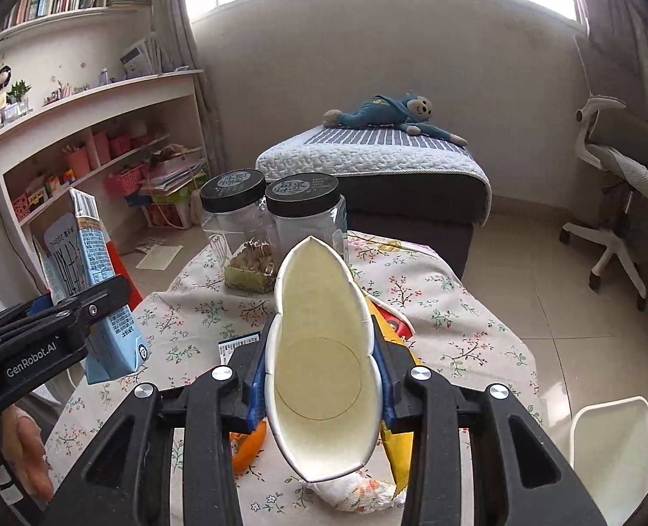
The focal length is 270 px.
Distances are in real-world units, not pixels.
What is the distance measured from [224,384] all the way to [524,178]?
1.372 metres

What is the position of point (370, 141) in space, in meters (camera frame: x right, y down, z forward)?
(0.116, -0.305, 0.616)

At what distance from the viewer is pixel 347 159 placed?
559 mm

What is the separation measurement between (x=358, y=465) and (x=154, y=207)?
56.05 inches

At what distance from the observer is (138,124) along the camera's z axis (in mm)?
907

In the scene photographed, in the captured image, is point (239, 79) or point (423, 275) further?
point (239, 79)

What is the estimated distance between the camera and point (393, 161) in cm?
52.8

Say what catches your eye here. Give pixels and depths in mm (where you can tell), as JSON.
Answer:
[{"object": "crumpled tissue", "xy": [358, 492]}, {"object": "yellow wrapper", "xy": [398, 451]}, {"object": "blue stuffed monkey", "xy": [388, 109], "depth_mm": 732}, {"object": "white bin", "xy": [613, 451]}, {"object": "squashed white paper cup", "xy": [323, 364], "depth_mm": 105}, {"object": "office chair", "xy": [617, 170]}]

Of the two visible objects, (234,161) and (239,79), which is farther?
(234,161)

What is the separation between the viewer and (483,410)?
62 mm

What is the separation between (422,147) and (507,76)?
751 mm

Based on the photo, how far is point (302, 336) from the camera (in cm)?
11.4

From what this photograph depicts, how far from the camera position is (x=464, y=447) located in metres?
0.191

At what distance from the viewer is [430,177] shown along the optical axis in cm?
50.0

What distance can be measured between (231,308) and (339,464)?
322mm

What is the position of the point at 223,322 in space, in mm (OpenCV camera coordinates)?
(-141, 84, 352)

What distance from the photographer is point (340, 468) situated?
68 millimetres
